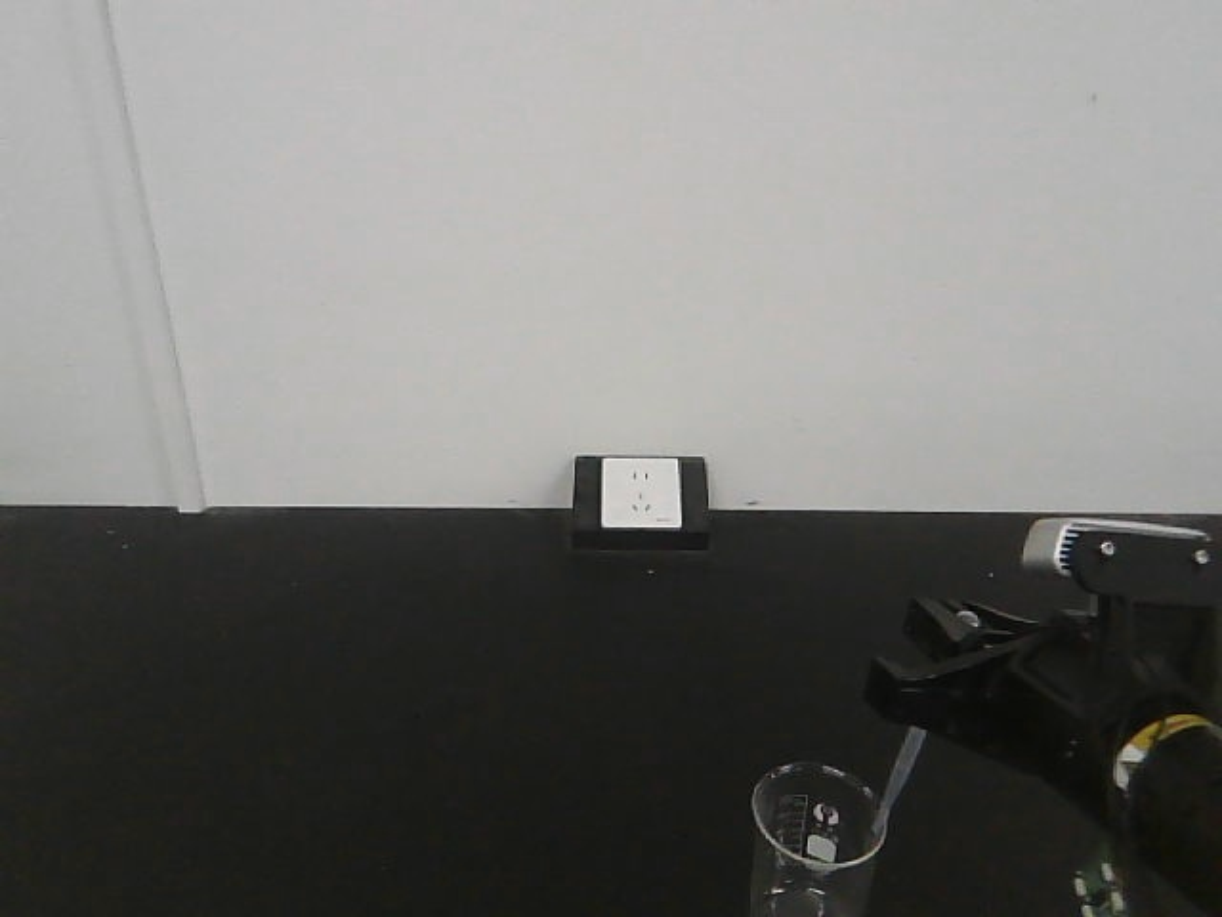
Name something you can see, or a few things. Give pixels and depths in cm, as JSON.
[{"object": "black socket mounting box", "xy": [695, 533], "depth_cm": 99.2}]
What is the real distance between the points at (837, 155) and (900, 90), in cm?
8.1
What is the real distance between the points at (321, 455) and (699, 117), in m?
0.545
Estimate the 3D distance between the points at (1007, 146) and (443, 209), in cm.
55.6
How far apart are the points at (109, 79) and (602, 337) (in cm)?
52.7
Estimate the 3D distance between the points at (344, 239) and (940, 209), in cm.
60.2
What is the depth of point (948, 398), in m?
1.028
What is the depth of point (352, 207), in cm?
94.1
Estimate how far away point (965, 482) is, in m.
1.074
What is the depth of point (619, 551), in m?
0.995
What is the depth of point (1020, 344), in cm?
100.4
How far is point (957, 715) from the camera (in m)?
0.417
